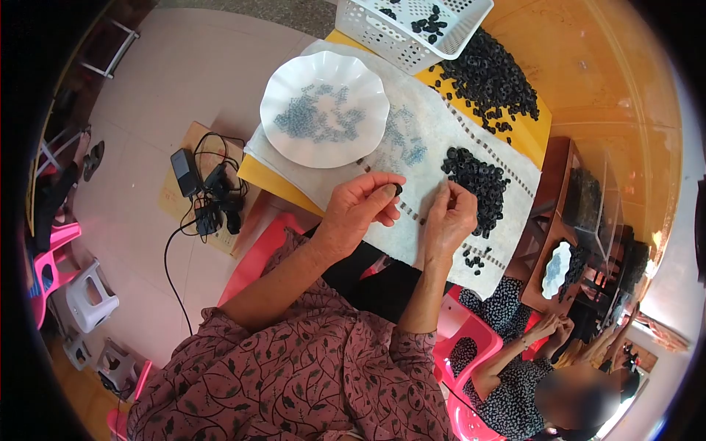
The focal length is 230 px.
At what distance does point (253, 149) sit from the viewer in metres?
0.284

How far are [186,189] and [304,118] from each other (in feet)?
1.354

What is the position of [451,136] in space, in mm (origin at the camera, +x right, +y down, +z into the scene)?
(151, -173, 368)

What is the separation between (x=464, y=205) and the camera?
31.4 centimetres

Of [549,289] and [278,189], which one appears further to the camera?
[549,289]

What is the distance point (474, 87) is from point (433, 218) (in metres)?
0.306

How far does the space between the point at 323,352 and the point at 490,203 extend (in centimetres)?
39.4

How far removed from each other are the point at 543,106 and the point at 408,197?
54.7 cm

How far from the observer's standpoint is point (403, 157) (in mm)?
352

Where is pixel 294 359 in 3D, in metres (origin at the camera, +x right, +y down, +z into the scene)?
(-0.080, 0.137, 0.203)

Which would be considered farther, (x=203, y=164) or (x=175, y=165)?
(x=203, y=164)

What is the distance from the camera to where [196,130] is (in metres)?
0.454

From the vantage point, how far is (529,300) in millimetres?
514

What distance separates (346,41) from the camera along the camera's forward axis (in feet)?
0.915

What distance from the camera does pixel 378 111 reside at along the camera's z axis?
30.8 cm

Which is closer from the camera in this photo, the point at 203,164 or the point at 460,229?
the point at 460,229

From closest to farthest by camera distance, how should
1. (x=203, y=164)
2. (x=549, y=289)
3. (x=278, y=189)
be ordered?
1. (x=278, y=189)
2. (x=203, y=164)
3. (x=549, y=289)

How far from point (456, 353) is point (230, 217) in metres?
0.895

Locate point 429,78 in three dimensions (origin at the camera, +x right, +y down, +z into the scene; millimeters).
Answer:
(112, -284, 338)

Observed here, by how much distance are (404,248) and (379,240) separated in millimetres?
50

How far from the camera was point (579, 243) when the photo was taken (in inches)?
22.37

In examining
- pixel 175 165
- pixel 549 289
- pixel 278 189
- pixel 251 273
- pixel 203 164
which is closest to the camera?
pixel 278 189

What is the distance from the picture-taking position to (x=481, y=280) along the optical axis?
459mm
